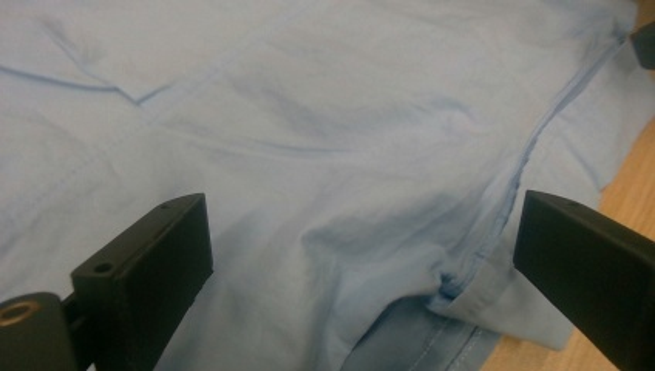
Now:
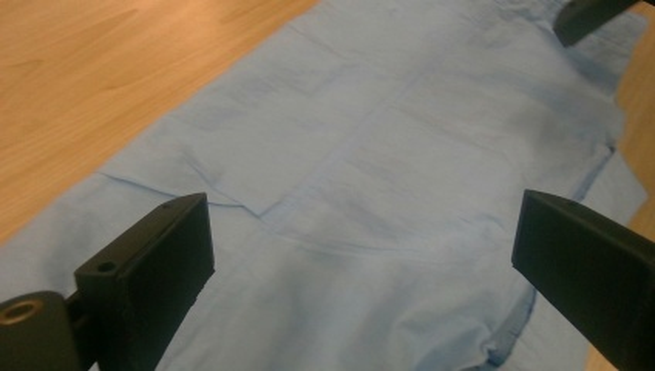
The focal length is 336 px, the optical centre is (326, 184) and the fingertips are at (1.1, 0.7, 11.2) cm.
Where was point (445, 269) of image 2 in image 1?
[389, 170]
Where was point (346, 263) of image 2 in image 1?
[255, 166]
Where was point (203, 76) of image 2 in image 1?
out of view
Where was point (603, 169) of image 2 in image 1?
[607, 60]
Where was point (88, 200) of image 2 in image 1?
out of view
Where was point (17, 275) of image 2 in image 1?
out of view
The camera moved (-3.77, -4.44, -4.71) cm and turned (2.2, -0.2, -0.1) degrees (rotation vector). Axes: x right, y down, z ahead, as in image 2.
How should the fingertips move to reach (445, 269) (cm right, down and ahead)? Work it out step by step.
Match in image 1: (389, 170)
Lens distortion: small
Without the rotation = (389, 170) rotated by (-2.2, 0.2, 0.1) degrees = (390, 183)
Disparity in y = 183 − 269 = -86 px
Pixels from centre = 183 − 184 = -1 px
Depth = (focal length × move down − pixels from centre × move ahead) / disparity = (336 × (-4.44) − (-1) × (-4.71)) / (-86) = (-1491.84 − 4.71) / (-86) = -1496.55 / (-86) = 17.4 cm
Right of the camera = (x − centre x) × depth / focal length = (445 − 326) × 17.4 / 336 = 6.2 cm
Down from the camera = (y − centre y) × depth / focal length = (269 − 184) × 17.4 / 336 = 4.4 cm
Offset = (right, down, depth) − fingertips = (6.2, 4.4, 17.4) − (1.1, 0.7, 11.2) = (5.1, 3.7, 6.2) cm
Between the fingers? no
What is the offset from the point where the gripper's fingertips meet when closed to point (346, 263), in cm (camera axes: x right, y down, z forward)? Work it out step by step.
Match in image 1: (255, 166)
Lens distortion: small
Without the rotation = (255, 166) rotated by (-2.2, 0.2, 0.1) degrees = (256, 179)
Disparity in x = 256 − 346 = -90 px
Pixels from centre = 256 − 326 = -70 px
Depth = (focal length × move right − pixels from centre × move ahead) / disparity = (336 × (-3.77) − (-70) × (-4.71)) / (-90) = (-1266.72 − 329.7) / (-90) = -1596.42 / (-90) = 17.7 cm
Right of the camera = (x − centre x) × depth / focal length = (346 − 326) × 17.7 / 336 = 1.1 cm
Down from the camera = (y − centre y) × depth / focal length = (263 − 184) × 17.7 / 336 = 4.2 cm
Offset = (right, down, depth) − fingertips = (1.1, 4.2, 17.7) − (1.1, 0.7, 11.2) = (0.0, 3.5, 6.5) cm
Between the fingers? no
